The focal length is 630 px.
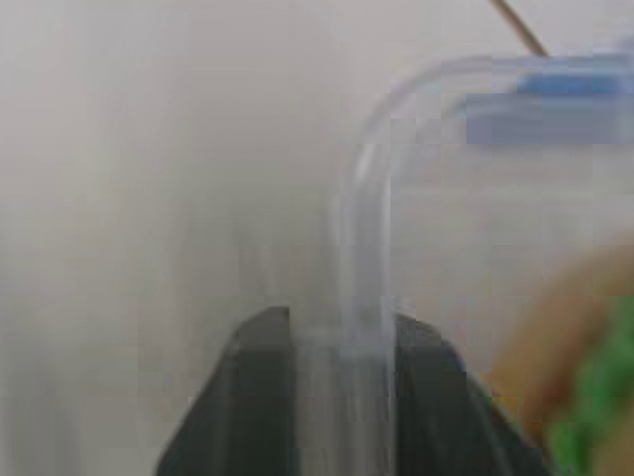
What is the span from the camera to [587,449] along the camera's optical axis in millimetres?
85

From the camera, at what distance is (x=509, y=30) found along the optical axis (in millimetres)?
213

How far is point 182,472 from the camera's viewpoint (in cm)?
6.4

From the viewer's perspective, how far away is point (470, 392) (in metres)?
0.072

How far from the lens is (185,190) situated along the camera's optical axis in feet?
0.479

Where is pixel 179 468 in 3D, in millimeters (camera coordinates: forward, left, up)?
(64, 15, -25)

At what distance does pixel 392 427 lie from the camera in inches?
3.38

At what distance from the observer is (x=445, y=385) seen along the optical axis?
0.073m

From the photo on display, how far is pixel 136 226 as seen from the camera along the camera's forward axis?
138mm

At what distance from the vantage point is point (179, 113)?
15.1 centimetres
